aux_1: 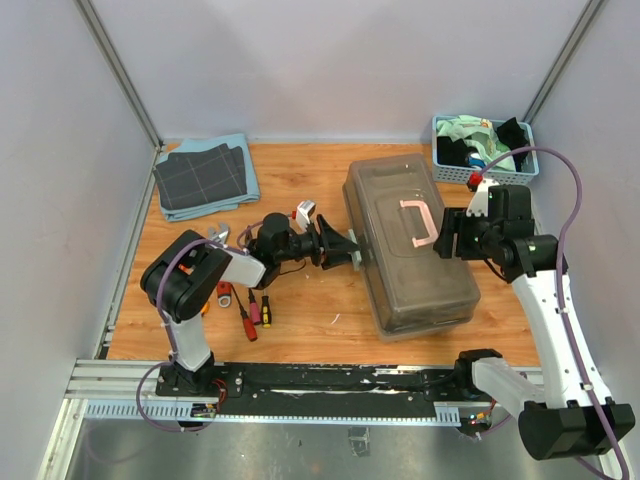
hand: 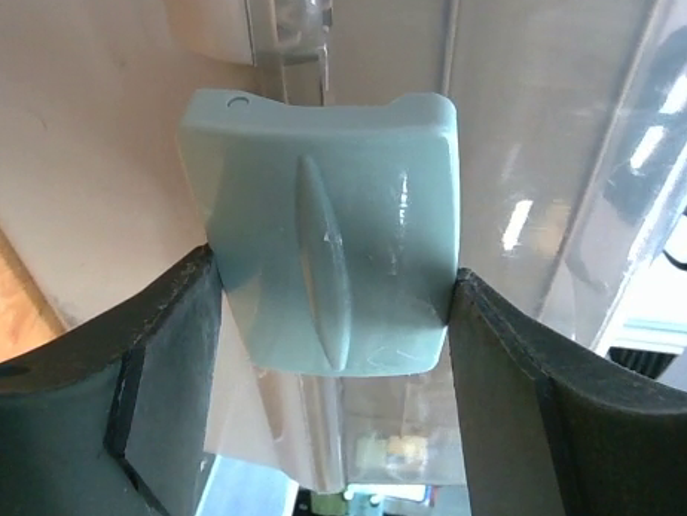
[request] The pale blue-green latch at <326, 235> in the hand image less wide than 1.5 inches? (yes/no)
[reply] No.
